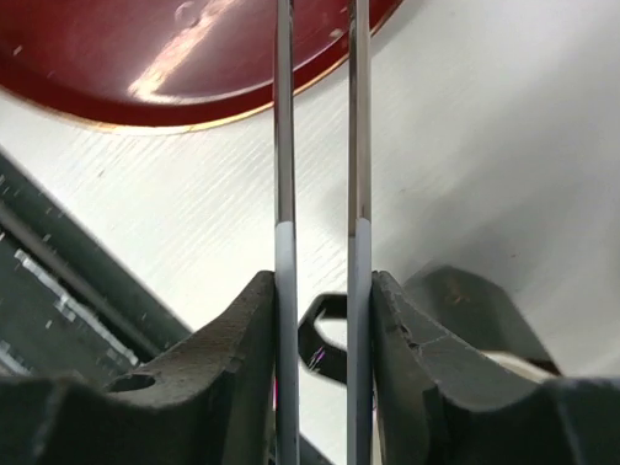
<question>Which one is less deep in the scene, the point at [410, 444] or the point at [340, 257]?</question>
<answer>The point at [410, 444]</answer>
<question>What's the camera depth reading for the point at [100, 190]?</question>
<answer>Approximately 304 mm</answer>
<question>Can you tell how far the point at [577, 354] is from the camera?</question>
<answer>Approximately 302 mm</answer>
